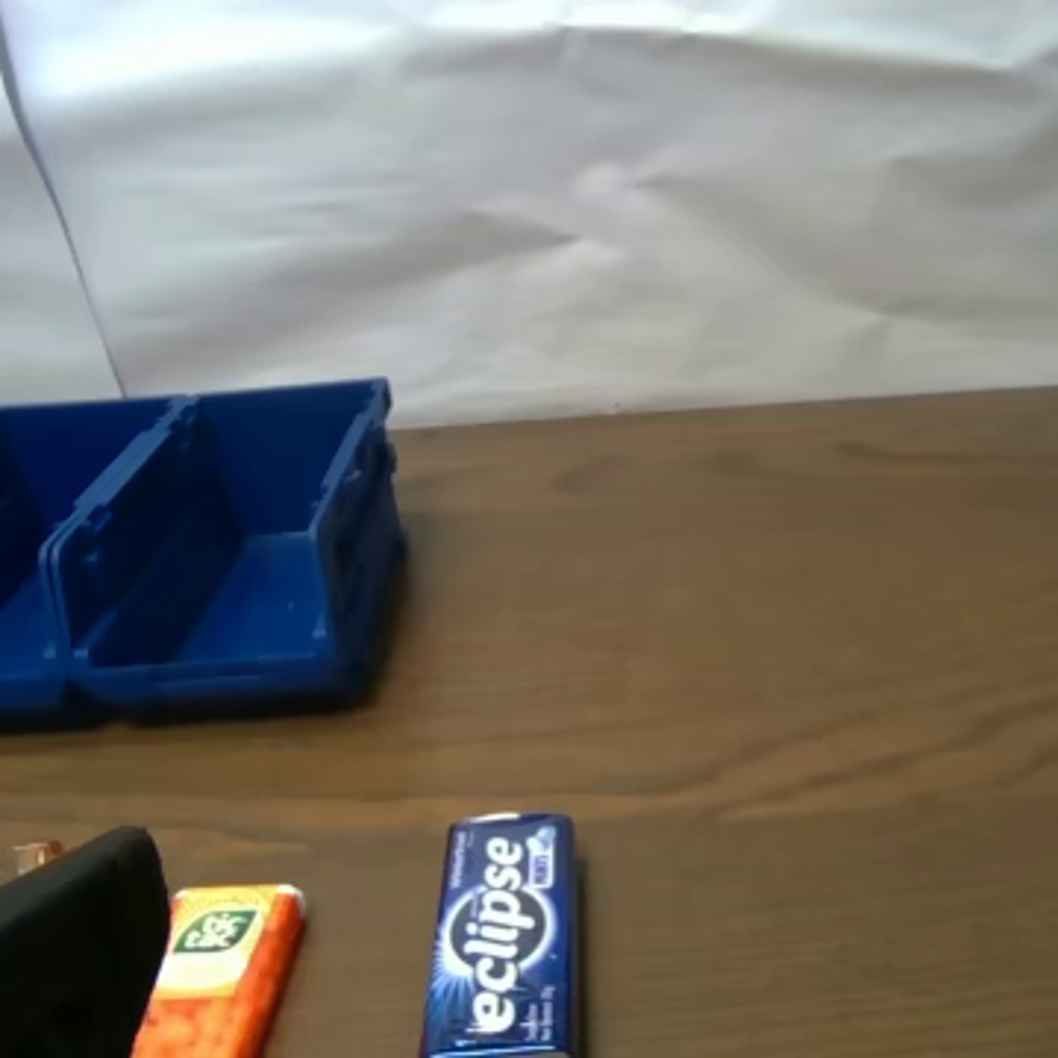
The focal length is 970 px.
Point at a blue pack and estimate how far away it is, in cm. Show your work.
Pixel: (501, 997)
Endpoints: (436, 936), (577, 936)
Size in pixels = 577 - 436 = 141 px
Real size: about 3.9 cm
Distance from the camera = focal length * real size / size in pixels = 970 * 3.9 / 141 = 26.8 cm
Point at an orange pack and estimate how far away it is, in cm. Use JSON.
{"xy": [233, 921], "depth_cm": 28.0}
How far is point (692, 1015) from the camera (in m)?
0.27
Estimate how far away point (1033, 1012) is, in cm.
26.1
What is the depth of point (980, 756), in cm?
34.5
